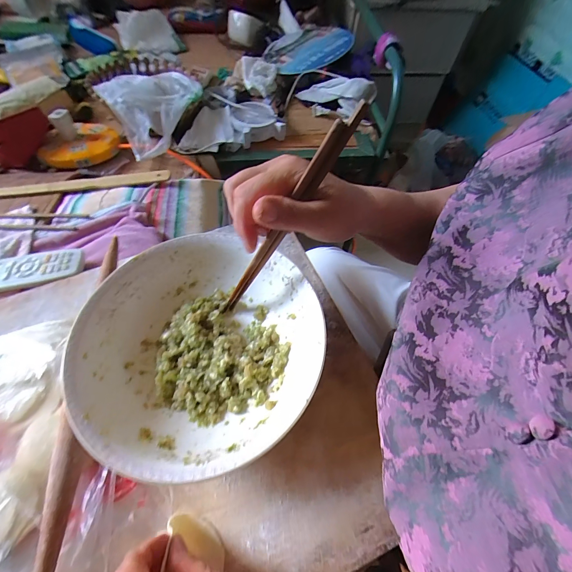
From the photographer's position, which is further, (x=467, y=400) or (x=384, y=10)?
(x=384, y=10)

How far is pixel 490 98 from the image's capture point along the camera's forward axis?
4.117 feet

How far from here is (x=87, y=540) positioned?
0.225m

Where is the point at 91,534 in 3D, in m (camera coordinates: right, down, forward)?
(-0.150, 0.192, 0.227)

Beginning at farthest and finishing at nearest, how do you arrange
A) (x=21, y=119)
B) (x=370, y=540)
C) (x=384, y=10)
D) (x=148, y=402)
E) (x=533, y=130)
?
(x=384, y=10), (x=21, y=119), (x=148, y=402), (x=370, y=540), (x=533, y=130)

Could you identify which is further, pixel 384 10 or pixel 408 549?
pixel 384 10

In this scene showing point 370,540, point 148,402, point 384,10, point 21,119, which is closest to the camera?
point 370,540

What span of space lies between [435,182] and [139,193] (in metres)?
1.216

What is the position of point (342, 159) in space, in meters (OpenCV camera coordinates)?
(0.143, -0.319, 0.741)

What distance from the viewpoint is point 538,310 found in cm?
17.7

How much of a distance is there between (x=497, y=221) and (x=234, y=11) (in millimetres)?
1074

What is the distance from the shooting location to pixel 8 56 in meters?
0.811

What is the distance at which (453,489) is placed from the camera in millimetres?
170

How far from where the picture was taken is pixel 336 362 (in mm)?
310

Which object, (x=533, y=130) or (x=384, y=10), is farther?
(x=384, y=10)

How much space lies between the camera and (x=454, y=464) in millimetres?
172

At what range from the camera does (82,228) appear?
46.7 centimetres

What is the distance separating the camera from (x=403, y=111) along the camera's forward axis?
1.213 meters

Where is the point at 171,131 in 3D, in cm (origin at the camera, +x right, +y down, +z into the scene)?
(-26.2, -35.5, 67.4)

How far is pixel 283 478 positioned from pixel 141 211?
45.1 cm

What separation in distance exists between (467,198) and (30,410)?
432 millimetres

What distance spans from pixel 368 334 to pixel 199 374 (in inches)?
10.68

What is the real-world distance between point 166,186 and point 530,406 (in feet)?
1.968
